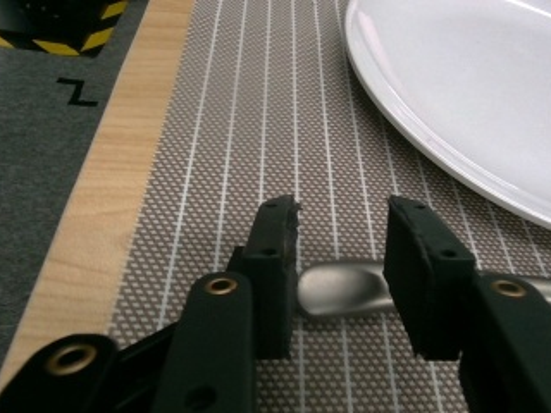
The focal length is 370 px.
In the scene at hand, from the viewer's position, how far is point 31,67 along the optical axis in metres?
1.07

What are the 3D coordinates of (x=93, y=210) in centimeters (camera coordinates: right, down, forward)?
(-5.7, 0.1, 12.2)

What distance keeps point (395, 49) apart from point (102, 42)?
1218mm

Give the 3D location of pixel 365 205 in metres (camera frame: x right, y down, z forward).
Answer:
(0.033, 0.000, 0.135)

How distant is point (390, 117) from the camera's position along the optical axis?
137 mm

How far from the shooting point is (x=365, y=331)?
108 mm

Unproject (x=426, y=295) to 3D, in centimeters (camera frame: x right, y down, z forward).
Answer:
(2.9, 1.7, 7.0)

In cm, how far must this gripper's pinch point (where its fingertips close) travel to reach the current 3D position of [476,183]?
5.2

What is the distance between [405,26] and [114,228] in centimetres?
17.4

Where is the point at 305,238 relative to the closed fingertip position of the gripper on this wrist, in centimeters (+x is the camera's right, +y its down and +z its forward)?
(-0.9, 0.4, 1.3)

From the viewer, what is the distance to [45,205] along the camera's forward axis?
33.19 inches

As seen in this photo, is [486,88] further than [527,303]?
Yes

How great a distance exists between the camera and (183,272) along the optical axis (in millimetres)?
113

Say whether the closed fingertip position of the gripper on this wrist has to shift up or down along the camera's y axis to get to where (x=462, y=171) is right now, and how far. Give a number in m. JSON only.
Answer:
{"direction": "up", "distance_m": 0.019}

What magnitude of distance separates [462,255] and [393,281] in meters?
0.02

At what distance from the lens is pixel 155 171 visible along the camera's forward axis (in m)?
0.13

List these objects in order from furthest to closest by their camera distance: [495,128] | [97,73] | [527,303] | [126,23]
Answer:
[126,23]
[97,73]
[495,128]
[527,303]

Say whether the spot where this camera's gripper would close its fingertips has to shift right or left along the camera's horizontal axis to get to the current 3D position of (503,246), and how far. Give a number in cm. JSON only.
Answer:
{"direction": "right", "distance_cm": 6.5}

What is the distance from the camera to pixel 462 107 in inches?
6.49

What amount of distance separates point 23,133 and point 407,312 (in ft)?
3.57

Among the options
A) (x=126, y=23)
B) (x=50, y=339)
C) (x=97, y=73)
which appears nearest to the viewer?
(x=50, y=339)

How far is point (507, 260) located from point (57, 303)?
144 millimetres

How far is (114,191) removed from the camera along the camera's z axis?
0.415ft

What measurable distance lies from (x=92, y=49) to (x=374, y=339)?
1.29 m

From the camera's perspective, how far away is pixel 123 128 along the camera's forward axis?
14.3 cm

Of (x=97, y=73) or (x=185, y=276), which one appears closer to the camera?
(x=185, y=276)
